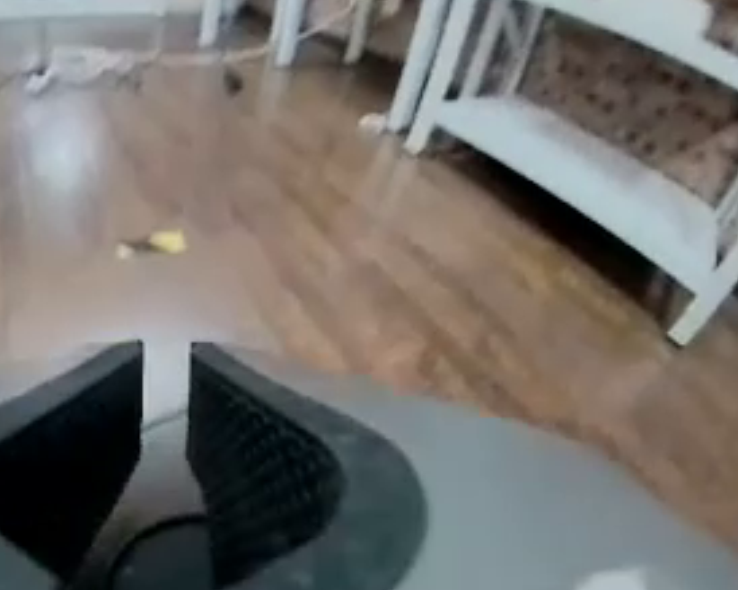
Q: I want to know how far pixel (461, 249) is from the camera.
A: Estimated at 1029 mm.
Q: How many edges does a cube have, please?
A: Twelve edges
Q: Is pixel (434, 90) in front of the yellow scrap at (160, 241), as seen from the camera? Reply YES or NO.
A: NO.
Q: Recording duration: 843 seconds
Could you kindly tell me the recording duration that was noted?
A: 843 seconds
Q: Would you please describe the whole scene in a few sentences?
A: Two black gripper jaws are in the foreground, above a grey surface. Beyond them is a shiny brown wood-look floor with a small yellow and dark item lying on it. White furniture with legs and a low shelf stands toward the back and right, and a pale cable-like tangle lies at the upper left.
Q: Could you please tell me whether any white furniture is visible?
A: Yes, there is.
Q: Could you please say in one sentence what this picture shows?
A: A blurry view past two dark gripper jaws shows a wooden floor with a small yellow item on it and white furniture behind.
